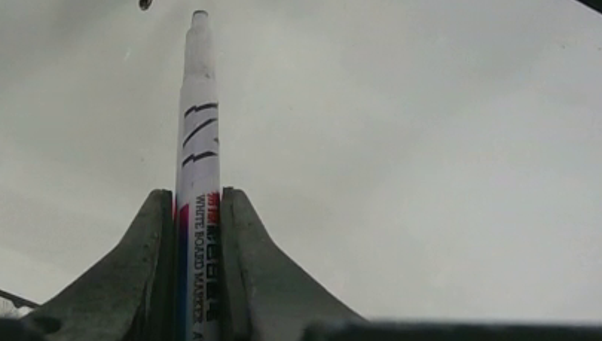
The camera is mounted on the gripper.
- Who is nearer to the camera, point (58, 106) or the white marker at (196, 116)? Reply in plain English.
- The white marker at (196, 116), by the look of it.
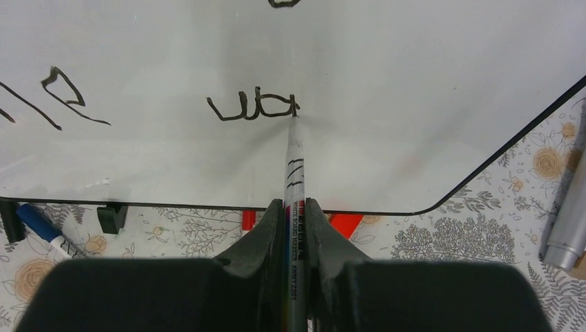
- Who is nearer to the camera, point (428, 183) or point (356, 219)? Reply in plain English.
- Point (428, 183), by the look of it.
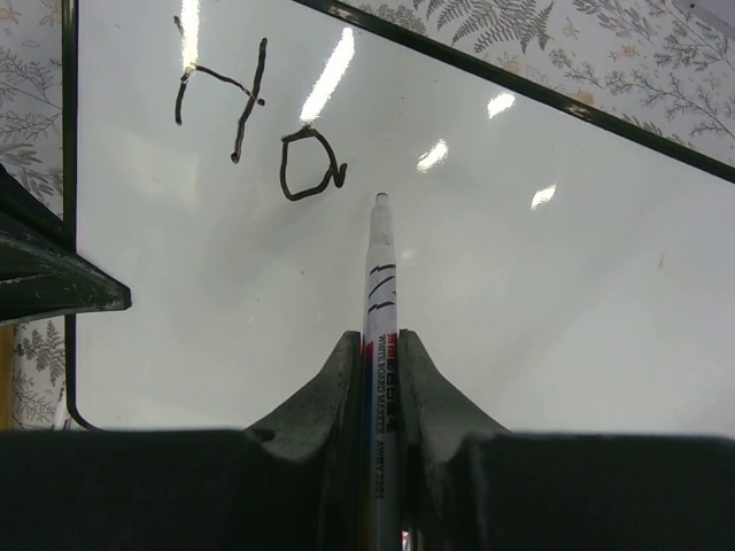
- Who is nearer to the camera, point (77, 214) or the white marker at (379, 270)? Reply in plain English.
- The white marker at (379, 270), by the look of it.
